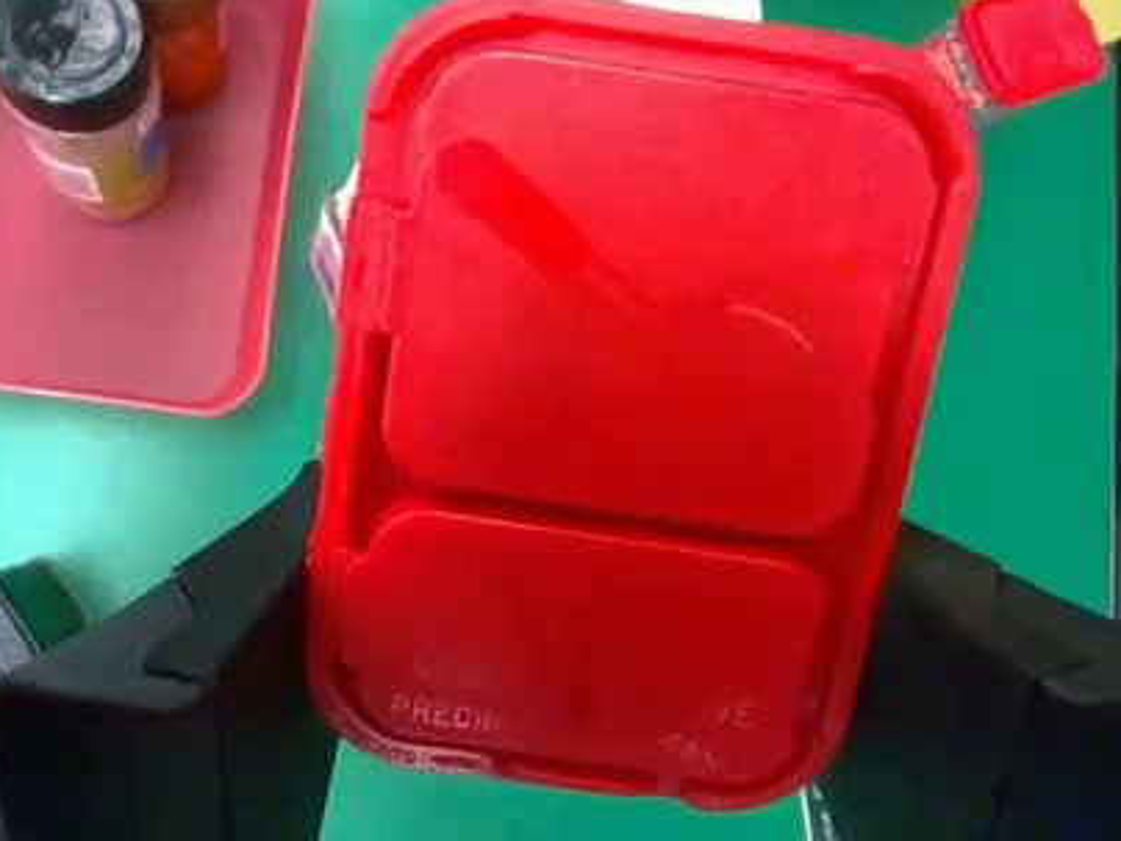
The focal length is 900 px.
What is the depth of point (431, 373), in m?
0.072
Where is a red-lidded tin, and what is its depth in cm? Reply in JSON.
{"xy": [634, 387], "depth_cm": 7.1}
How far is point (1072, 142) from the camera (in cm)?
47.9
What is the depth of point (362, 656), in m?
0.077
